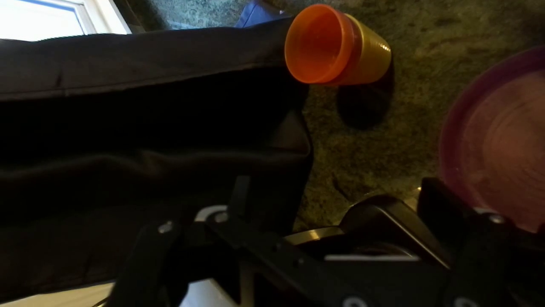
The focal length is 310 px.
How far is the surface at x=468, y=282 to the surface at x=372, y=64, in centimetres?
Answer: 31.0 centimetres
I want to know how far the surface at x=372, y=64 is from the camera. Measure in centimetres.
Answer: 34.9 centimetres
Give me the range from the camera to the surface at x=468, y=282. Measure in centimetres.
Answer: 7.6 centimetres
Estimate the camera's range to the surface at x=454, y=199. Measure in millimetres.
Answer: 133 millimetres
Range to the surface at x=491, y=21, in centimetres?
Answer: 31.1 centimetres
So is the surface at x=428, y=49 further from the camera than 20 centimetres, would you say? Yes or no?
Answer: yes
